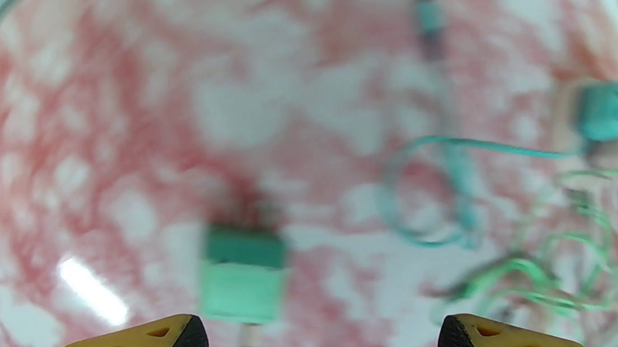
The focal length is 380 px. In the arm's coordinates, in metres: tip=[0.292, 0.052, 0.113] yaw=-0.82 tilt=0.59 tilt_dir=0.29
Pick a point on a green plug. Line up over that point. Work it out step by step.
Green plug: pixel (244, 275)
Where the gripper would land: (250, 257)
Gap right in the image: about -0.004 m
Gap up in the image: about -0.009 m
Image right, in the arm's axes = (cos(yaw), sin(yaw)) = (cos(-0.82), sin(-0.82)) = (0.682, -0.731)
Image up, in the arm's axes = (-sin(yaw), cos(yaw)) = (0.731, 0.682)
Move = gap right * image right + gap up * image up = -0.004 * (0.682, -0.731) + (-0.009) * (0.731, 0.682) = (-0.009, -0.003) m
New position = tip + move = (0.292, 0.052) + (-0.009, -0.003) = (0.283, 0.049) m
Length of the move = sqrt((-0.009)^2 + (-0.003)^2) = 0.009 m
Lined up to begin with (within 0.02 m)? 0.009 < 0.02, so yes
